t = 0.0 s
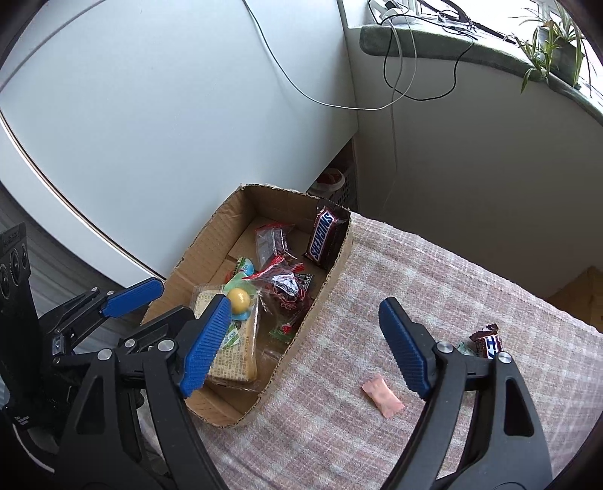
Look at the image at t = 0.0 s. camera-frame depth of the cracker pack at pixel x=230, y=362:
200 millimeters
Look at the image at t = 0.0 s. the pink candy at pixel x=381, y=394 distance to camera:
181 millimeters
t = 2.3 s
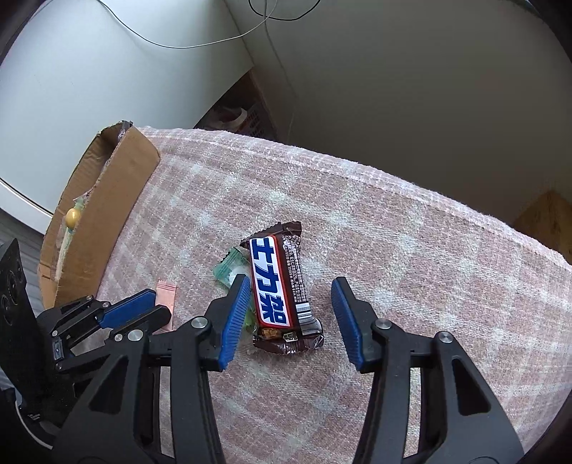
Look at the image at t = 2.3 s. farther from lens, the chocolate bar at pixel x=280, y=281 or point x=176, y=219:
point x=176, y=219
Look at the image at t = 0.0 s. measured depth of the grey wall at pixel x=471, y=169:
461 millimeters
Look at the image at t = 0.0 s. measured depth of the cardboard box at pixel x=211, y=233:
289 millimeters
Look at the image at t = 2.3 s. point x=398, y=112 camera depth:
431 millimeters
